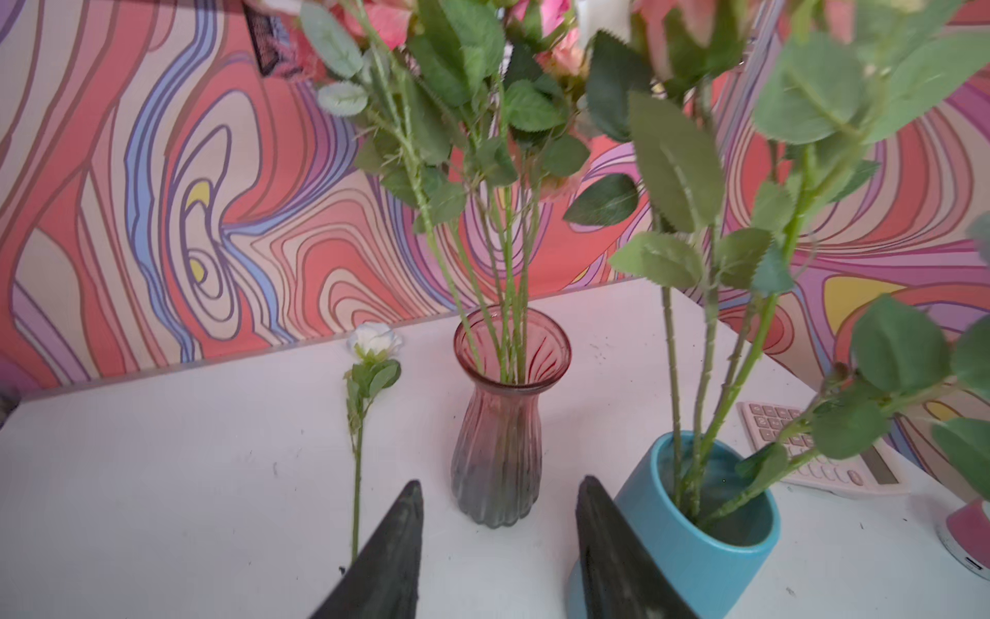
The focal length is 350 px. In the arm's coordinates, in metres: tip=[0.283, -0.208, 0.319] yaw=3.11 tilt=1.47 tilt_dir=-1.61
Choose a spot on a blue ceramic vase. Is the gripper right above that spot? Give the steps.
Blue ceramic vase: pixel (695, 536)
Spot straight below the gripper: below the image
Offset right in the image ≈ 0.117 m
Offset up in the image ≈ 0.040 m
Image right, in the arm's axes = (cos(yaw), sin(yaw)) = (cos(3.11), sin(3.11)) = (-1.000, 0.032)
Image up, in the arm's axes = (-sin(yaw), cos(yaw)) = (-0.032, -1.000)
Move = offset right * image right + offset up * image up = 0.117 * (-1.000, 0.032) + 0.040 * (-0.032, -1.000) = (-0.118, -0.036) m
Goal = tip + move = (0.283, -0.208) + (-0.118, -0.036) = (0.165, -0.244) m
Length of the move = sqrt((-0.118)^2 + (-0.036)^2) = 0.123 m
Lined up (within 0.02 m)? 0.123 >= 0.02, so no
